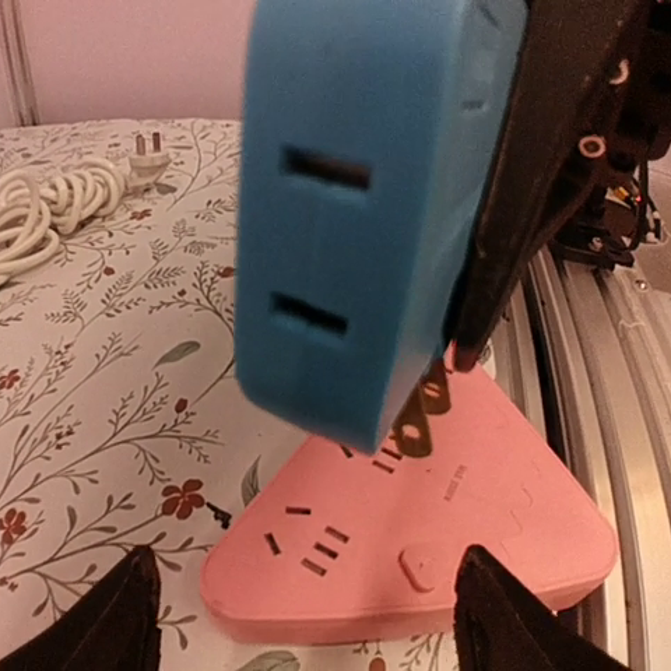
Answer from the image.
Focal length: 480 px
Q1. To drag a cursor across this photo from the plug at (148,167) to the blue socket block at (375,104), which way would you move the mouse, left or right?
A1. right

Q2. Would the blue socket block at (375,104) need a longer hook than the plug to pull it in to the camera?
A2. no

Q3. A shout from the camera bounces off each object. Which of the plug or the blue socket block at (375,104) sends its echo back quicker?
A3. the blue socket block

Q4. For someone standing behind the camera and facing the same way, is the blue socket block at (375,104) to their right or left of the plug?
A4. right

